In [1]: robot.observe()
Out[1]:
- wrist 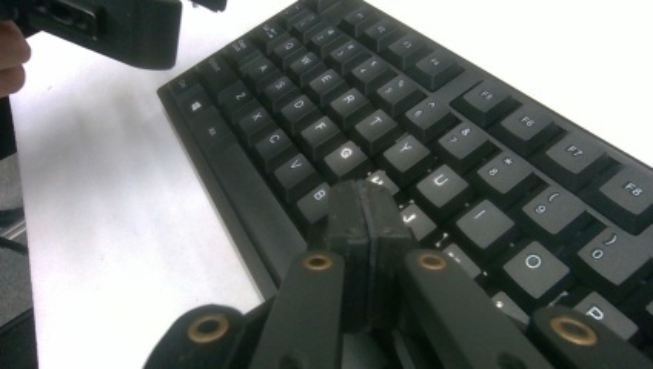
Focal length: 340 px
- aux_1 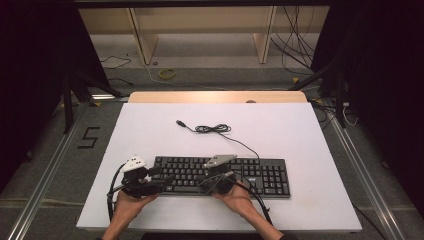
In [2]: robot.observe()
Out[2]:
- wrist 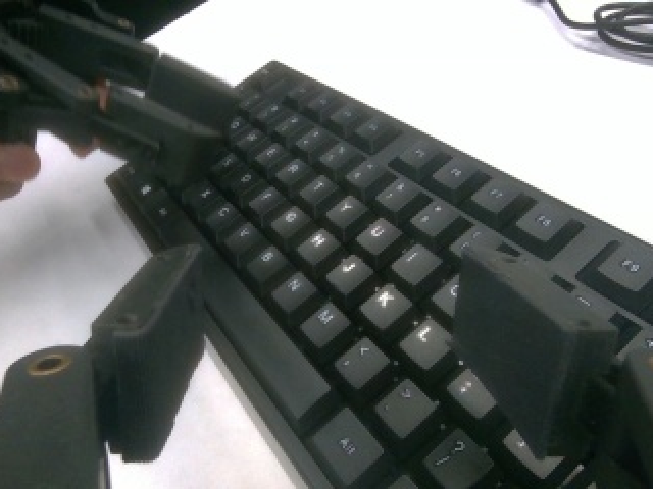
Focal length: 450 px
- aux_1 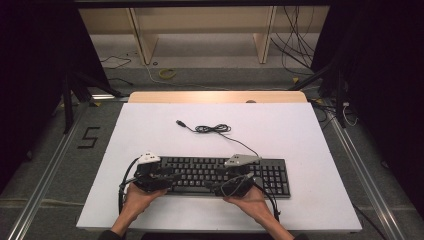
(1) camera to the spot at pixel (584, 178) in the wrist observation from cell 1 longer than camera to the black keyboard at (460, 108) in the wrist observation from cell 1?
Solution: no
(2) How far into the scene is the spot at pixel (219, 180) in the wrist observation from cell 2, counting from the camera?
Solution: It's 21.5 cm away.
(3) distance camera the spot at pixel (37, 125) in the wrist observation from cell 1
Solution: Looks like 22.6 cm.
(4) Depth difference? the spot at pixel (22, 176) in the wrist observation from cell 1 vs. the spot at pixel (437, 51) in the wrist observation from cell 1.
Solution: Close to 5.0 cm.
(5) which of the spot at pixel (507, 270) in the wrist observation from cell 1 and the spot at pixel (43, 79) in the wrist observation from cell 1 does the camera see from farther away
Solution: The spot at pixel (43, 79) in the wrist observation from cell 1 is further.
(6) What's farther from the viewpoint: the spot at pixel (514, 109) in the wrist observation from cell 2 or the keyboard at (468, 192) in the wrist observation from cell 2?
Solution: The spot at pixel (514, 109) in the wrist observation from cell 2 is the more distant one.
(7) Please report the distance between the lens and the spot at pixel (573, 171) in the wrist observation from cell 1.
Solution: It's roughly 10.9 cm from the lens.
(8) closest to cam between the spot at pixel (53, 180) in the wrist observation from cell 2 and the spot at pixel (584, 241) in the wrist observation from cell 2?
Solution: That would be the spot at pixel (584, 241) in the wrist observation from cell 2.
